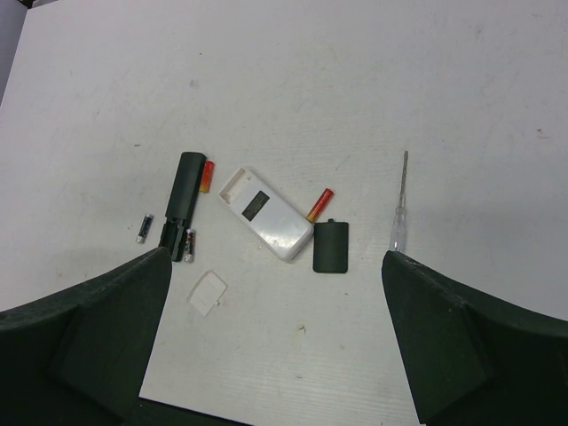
nearer of pixel 28,328 and pixel 169,145	pixel 28,328
d(pixel 477,382, pixel 509,390) (inches)	0.4
pixel 256,38 range from camera (inches)	19.7
nearer of pixel 399,116 and pixel 429,339	pixel 429,339
pixel 477,382 distance from lens (inches)	3.1
pixel 256,38 to pixel 28,328 dist (inches)	20.2
